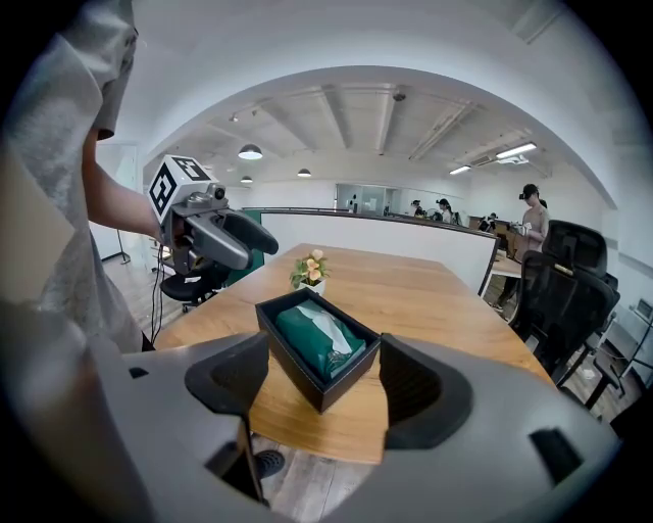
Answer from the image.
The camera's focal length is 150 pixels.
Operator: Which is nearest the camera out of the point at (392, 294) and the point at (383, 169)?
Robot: The point at (392, 294)
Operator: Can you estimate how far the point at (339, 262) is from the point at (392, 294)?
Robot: 36 cm
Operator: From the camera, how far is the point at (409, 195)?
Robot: 530 cm
